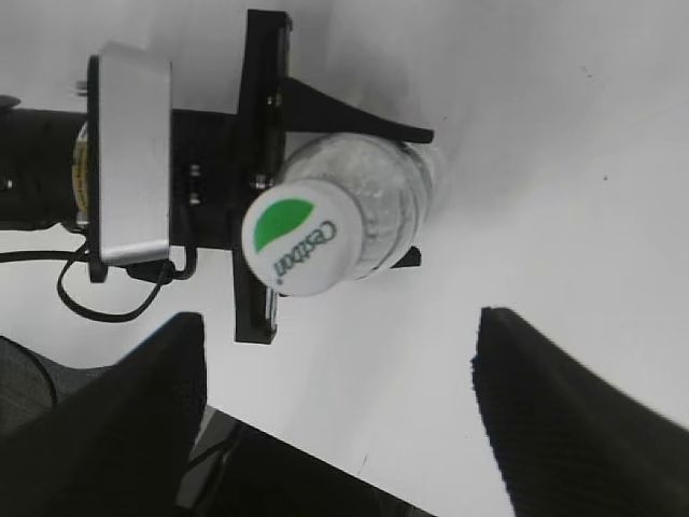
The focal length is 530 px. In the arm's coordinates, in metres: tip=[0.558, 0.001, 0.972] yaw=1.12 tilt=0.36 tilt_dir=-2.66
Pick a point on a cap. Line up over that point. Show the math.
Cap: at (294, 236)
Spot straight below the gripper: (408, 251)
Gap right in the picture ≈ -0.017 m
Gap up in the picture ≈ 0.023 m
Picture right, in the arm's axes = (cos(yaw), sin(yaw)) = (cos(1.12), sin(1.12)) = (0.436, 0.900)
Picture up, in the arm's axes = (-sin(yaw), cos(yaw)) = (-0.900, 0.436)
Move = gap right * picture right + gap up * picture up = -0.017 * (0.436, 0.900) + 0.023 * (-0.900, 0.436) = (-0.028, -0.005) m
New position = tip + move = (0.558, 0.001) + (-0.028, -0.005) = (0.530, -0.004) m
Distance to move = sqrt((-0.028)^2 + (-0.005)^2) = 0.028 m
Already lined up (within 0.02 m)? 0.028 >= 0.02, so no
